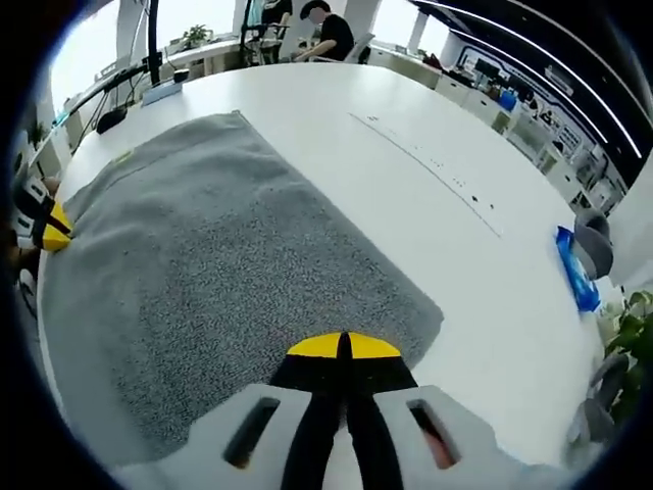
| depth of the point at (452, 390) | 0.107 m |
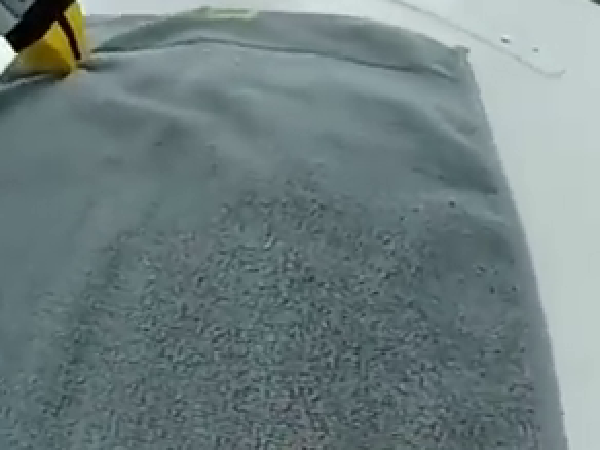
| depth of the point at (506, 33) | 0.375 m |
